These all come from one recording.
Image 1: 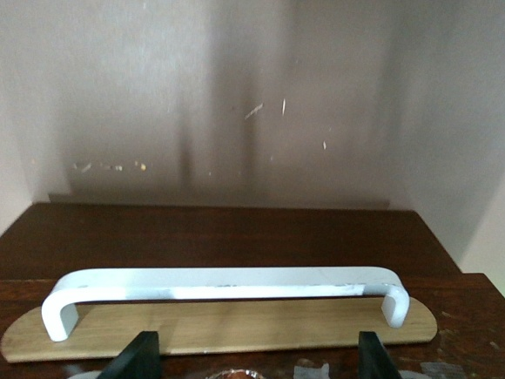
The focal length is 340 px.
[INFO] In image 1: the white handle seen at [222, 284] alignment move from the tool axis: 16 millimeters left, then 31 millimeters up
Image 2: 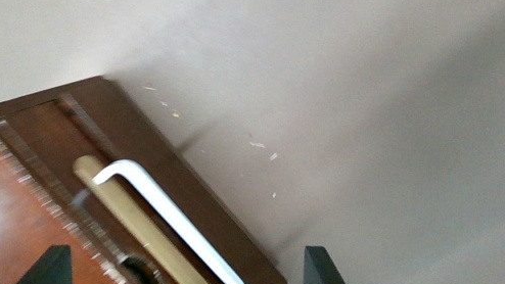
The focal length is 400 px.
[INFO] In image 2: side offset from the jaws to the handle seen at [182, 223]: 15 millimeters left
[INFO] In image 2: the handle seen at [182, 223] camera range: 317 millimeters
